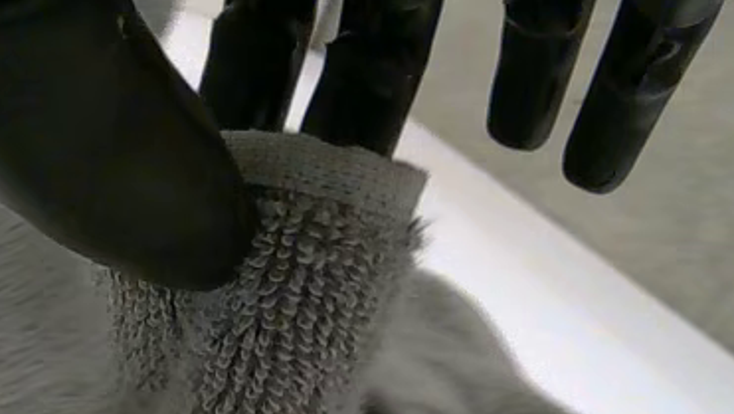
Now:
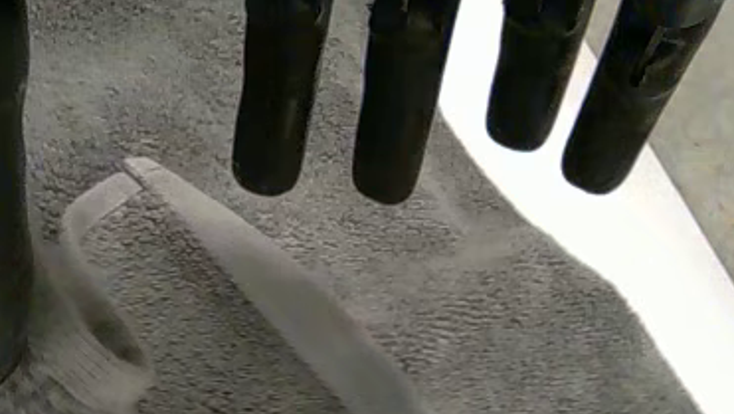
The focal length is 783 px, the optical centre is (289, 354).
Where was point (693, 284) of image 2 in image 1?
[611, 306]
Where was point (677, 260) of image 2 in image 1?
[586, 289]
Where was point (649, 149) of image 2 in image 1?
[508, 191]
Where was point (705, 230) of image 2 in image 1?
[593, 248]
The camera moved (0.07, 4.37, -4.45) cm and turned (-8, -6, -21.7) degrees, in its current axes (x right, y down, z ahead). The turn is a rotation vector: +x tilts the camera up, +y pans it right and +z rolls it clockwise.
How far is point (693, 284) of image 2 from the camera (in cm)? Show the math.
Same point in image 1: (611, 306)
Lens distortion: small
Corrected for the turn = (611, 306) rotated by (8, 6, 21.7) degrees = (728, 339)
Shift in y = 339 - 284 = 55 px
Pixels from centre = 339 - 354 = -15 px
Depth = (focal length * move down - pixels from centre * move ahead) / shift = (783 * 4.37 - (-15) * (-4.45)) / 55 = (3421.71 - 66.75) / 55 = 3354.96 / 55 = 61.0 cm
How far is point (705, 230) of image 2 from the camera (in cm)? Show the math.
Same point in image 1: (593, 248)
Lens distortion: small
Corrected for the turn = (593, 248) rotated by (8, 6, 21.7) degrees = (737, 274)
Shift in y = 274 - 230 = 44 px
Pixels from centre = 274 - 354 = -80 px
Depth = (focal length * move down - pixels from centre * move ahead) / shift = (783 * 4.37 - (-80) * (-4.45)) / 44 = (3421.71 - 356) / 44 = 3065.71 / 44 = 69.7 cm
